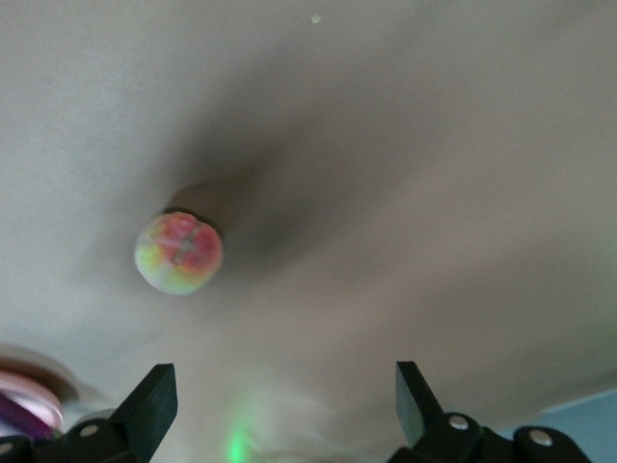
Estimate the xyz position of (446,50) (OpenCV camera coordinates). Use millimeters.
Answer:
(101, -136, 276)

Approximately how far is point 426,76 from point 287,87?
0.356ft

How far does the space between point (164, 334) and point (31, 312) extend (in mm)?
163

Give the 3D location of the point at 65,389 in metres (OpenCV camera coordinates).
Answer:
(-0.390, 0.248, 0.586)

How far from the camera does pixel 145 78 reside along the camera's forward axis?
286 millimetres

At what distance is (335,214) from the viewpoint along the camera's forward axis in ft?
1.229

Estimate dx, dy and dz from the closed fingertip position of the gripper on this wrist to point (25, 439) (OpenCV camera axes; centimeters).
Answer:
(-6.6, -0.4, -6.4)

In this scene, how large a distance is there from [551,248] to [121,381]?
622mm

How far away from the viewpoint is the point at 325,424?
2.285 feet

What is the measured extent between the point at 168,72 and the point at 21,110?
130mm

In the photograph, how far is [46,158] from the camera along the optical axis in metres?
0.330

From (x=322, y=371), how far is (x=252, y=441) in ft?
0.976

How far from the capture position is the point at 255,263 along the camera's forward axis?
417 mm

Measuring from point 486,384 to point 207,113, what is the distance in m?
0.590

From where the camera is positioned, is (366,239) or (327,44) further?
(366,239)

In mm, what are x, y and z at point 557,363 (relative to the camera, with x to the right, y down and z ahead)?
(379, 199, 566)

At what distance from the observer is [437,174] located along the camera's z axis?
0.346 metres

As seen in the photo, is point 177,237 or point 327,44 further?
point 177,237

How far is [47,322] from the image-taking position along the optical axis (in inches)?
18.82

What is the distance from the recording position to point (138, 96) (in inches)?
11.64

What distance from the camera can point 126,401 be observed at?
11.7 centimetres

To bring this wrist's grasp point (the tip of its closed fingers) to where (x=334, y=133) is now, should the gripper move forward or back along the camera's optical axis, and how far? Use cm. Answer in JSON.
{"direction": "forward", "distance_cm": 15.5}

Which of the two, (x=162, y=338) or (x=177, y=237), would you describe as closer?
(x=177, y=237)

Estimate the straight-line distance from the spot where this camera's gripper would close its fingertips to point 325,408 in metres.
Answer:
0.549

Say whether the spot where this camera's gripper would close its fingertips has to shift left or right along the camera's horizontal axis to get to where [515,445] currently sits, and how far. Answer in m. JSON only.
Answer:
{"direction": "right", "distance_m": 0.065}

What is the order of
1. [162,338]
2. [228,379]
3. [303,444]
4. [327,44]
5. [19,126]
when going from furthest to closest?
[303,444], [228,379], [162,338], [19,126], [327,44]

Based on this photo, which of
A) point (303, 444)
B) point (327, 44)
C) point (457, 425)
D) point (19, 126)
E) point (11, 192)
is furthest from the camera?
point (303, 444)
